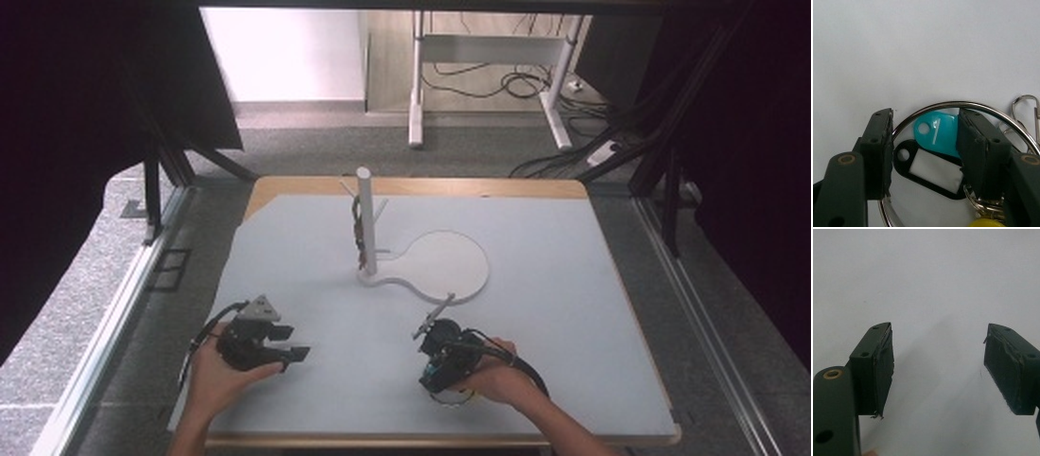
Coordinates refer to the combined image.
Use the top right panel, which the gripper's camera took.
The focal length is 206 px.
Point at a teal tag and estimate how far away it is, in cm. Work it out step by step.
Location: (940, 135)
Edges: (936, 111), (936, 152)
Size in pixels = 152 - 111 = 41 px
Physical size ~ 2.3 cm
Distance from the camera = focal length * physical size / size in pixels = 206 * 2.3 / 41 = 11.6 cm
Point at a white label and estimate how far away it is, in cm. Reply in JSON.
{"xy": [930, 170], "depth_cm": 11.9}
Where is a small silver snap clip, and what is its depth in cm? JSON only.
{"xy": [1037, 113], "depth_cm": 11.2}
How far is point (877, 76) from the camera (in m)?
0.124
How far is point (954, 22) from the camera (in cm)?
11.8
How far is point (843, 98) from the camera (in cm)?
12.7
